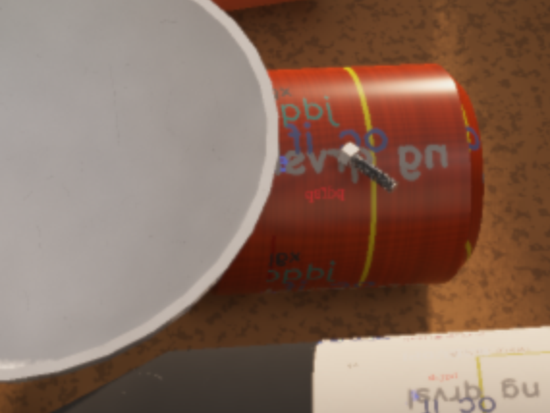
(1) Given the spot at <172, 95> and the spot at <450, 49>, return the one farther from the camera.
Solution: The spot at <450, 49>.
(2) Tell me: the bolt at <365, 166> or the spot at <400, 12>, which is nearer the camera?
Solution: The bolt at <365, 166>.
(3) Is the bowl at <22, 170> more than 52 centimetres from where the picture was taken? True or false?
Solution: False.
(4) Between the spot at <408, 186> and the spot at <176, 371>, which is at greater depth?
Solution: The spot at <408, 186>.
